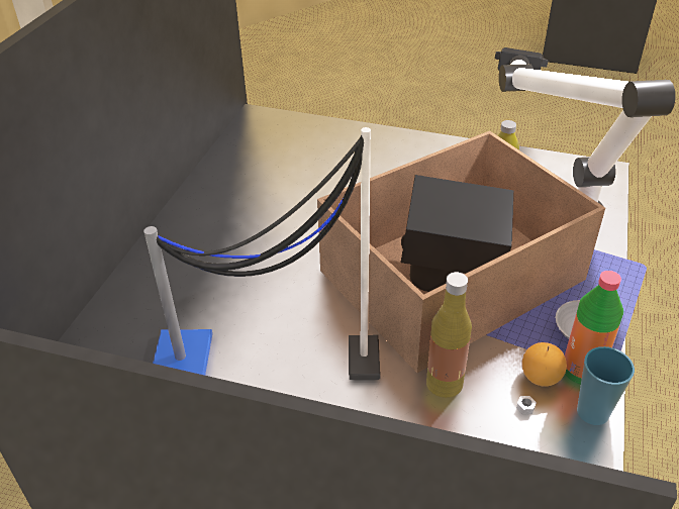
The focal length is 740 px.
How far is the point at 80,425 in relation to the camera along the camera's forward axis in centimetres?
109.2

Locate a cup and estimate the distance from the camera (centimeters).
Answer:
(599, 392), 107.4 centimeters

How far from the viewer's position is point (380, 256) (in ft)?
3.876

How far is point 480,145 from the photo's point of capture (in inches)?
57.25

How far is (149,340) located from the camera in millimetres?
1285

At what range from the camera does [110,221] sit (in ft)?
4.523

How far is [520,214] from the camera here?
4.786ft

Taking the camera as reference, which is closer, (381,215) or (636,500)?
(636,500)

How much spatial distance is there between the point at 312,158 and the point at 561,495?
1023 mm

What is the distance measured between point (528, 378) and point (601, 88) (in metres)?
0.528

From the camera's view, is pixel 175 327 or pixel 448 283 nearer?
pixel 448 283

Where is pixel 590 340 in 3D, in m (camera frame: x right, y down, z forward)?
(0.386, 0.133, 1.127)

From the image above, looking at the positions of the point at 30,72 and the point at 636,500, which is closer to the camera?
the point at 636,500

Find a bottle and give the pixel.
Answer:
(594,323)

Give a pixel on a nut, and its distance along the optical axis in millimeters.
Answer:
[525, 401], 1164 millimeters

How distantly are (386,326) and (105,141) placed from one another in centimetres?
58.4

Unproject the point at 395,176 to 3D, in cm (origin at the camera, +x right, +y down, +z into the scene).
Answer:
(10.3, -14.4, 136.5)

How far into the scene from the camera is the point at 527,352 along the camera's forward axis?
3.863 ft

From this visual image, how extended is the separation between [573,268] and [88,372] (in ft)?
2.726

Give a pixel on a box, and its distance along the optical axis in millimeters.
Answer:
(457, 224), 1240 millimeters

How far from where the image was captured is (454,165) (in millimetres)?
1442
